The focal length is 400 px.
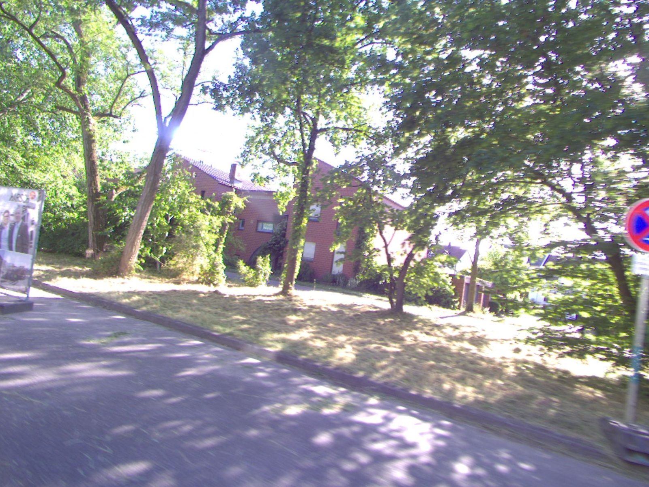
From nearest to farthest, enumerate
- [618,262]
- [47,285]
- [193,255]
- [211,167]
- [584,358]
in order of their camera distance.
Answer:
[584,358] → [618,262] → [47,285] → [193,255] → [211,167]

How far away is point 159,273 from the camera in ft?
50.9

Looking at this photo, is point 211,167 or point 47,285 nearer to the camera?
point 47,285

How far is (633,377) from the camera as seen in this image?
712cm

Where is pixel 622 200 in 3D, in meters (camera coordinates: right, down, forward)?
(4.95, -0.69, 6.35)

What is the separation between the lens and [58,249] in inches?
717

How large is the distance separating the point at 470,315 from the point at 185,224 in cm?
1240

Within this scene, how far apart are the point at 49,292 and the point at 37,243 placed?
2891 millimetres

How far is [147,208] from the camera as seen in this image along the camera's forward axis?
11652mm

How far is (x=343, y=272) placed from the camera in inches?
967

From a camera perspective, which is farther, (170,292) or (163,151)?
(163,151)

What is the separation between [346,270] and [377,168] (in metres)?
12.1

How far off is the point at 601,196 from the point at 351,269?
1831 cm

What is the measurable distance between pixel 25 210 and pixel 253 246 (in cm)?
2416

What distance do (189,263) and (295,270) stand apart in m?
3.72

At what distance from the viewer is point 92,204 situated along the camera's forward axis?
52.2 ft

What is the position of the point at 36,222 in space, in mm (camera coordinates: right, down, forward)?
(-4899, -338, 7196)

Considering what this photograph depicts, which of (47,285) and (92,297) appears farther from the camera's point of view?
(47,285)

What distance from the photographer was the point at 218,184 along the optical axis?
31565mm

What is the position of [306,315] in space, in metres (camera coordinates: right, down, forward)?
(-0.49, 1.87, 10.77)

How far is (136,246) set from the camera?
38.6 ft

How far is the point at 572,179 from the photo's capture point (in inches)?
329

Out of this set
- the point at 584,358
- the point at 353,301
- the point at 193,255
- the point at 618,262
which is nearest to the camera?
the point at 584,358
